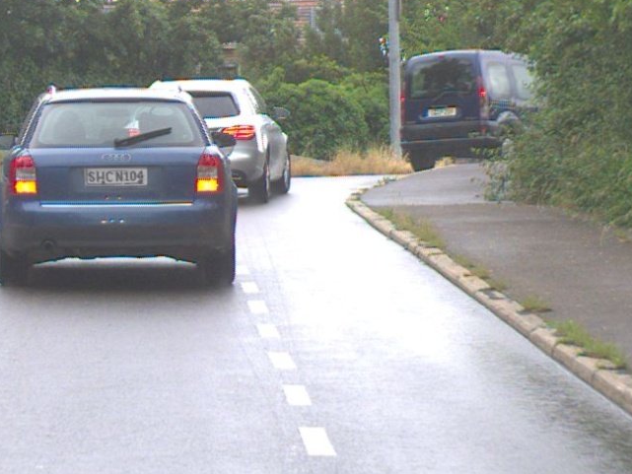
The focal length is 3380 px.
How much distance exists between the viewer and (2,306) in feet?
73.6

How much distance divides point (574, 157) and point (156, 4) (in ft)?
81.8

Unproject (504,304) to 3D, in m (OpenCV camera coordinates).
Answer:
(1.27, 0.45, 22.83)

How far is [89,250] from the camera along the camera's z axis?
23.4 meters

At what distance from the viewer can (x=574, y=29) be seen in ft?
127

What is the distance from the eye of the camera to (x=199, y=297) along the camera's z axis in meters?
23.5

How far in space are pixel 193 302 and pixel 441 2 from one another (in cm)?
5145

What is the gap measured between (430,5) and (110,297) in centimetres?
5083

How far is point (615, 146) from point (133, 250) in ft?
47.5

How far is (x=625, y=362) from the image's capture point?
1753 cm

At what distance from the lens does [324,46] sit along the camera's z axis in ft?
245

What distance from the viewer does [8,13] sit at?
6129cm

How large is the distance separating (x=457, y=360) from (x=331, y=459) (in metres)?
4.47

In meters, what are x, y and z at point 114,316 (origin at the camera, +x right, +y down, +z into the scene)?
(-1.28, 0.51, 21.52)

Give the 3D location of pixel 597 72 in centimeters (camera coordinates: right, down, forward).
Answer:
(344, -200, 4136)

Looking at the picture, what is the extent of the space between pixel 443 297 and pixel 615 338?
5.02 m

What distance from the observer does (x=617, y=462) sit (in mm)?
13835

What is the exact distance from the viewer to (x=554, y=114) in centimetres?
4153
